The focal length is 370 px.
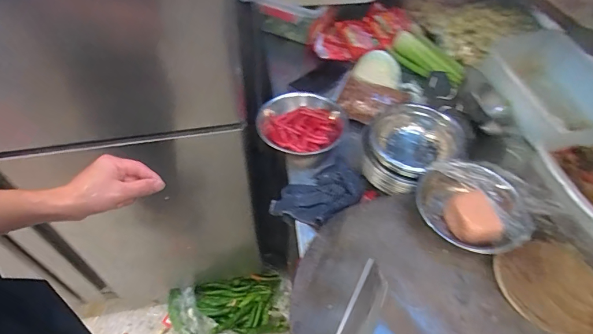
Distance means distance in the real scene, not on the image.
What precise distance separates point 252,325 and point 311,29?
3.322 feet

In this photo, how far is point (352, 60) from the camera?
103.1 cm

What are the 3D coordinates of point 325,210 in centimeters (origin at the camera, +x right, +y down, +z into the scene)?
(5.5, 8.2, 69.9)

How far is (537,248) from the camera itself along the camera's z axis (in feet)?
1.853

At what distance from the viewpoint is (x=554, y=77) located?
100.1cm

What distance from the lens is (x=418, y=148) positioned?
737mm

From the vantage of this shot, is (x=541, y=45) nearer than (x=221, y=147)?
Yes

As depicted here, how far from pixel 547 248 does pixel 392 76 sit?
507mm

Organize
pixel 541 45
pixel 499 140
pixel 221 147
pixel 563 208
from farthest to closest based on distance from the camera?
pixel 221 147, pixel 541 45, pixel 499 140, pixel 563 208

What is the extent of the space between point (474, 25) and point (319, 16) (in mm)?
440

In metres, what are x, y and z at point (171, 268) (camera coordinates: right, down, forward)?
(-0.442, 0.360, 1.321)

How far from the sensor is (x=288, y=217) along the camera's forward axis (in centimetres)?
72.0

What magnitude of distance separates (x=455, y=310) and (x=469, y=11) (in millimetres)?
975

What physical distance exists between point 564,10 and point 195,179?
1.096 m

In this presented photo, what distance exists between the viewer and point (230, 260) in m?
1.306

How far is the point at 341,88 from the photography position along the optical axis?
35.77 inches

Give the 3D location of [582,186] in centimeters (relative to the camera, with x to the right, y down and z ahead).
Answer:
(54.3, 3.8, 70.6)

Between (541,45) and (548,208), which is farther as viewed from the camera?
(541,45)

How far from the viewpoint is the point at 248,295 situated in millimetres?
1409

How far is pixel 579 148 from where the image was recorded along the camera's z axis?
77.0 cm

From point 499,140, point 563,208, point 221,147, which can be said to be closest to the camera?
point 563,208

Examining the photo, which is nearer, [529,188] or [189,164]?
[529,188]

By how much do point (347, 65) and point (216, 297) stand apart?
97.0cm
